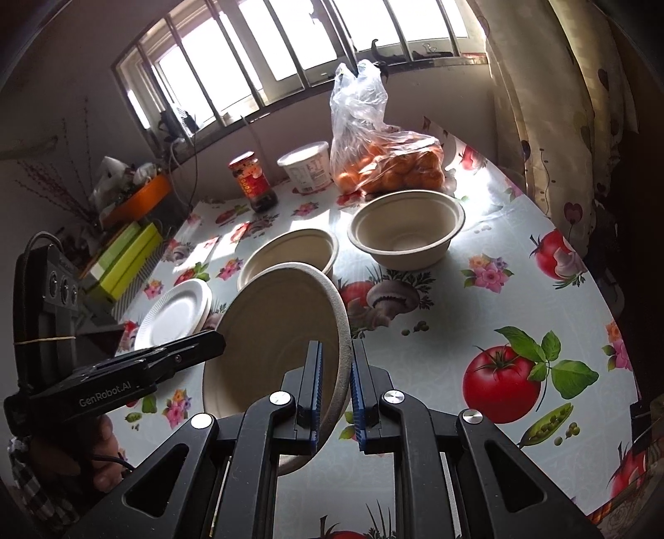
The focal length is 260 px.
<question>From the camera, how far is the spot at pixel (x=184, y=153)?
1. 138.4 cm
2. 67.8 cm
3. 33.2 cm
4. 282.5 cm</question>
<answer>2</answer>
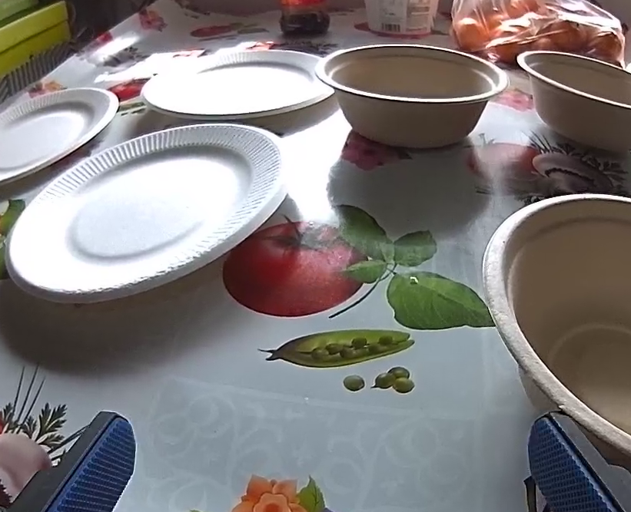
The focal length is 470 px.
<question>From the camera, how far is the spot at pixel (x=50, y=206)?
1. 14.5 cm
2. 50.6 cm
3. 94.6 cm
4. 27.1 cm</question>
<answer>4</answer>
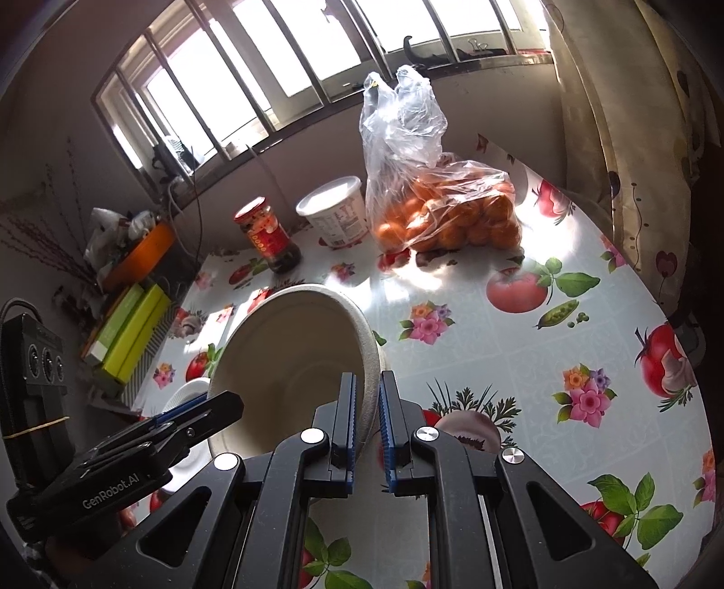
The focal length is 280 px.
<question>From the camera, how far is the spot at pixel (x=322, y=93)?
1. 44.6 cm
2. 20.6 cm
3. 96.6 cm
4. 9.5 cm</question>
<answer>1</answer>
